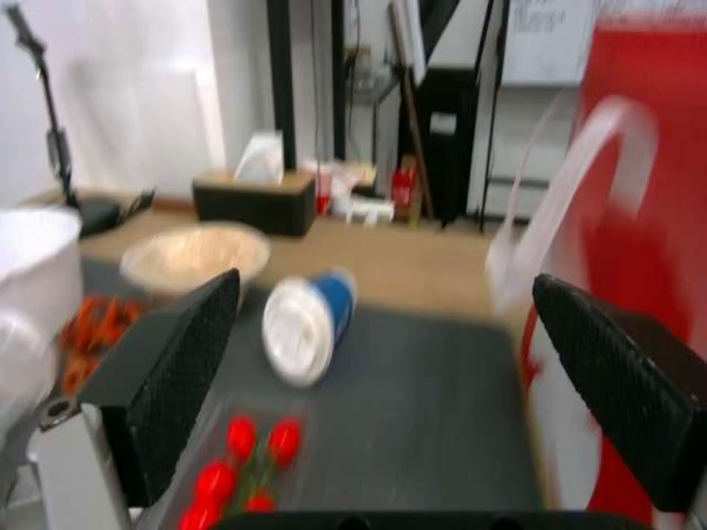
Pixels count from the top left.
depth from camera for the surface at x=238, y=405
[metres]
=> Maybe 0.381 metres.
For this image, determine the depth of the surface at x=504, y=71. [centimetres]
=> 221.2 centimetres.
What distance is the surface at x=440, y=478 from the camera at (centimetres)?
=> I'd estimate 33.9 centimetres.
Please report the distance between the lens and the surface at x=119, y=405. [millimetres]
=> Its depth is about 67 millimetres.
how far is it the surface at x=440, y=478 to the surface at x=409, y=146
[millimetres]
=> 2650 millimetres
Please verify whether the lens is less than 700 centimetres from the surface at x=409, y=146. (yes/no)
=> yes
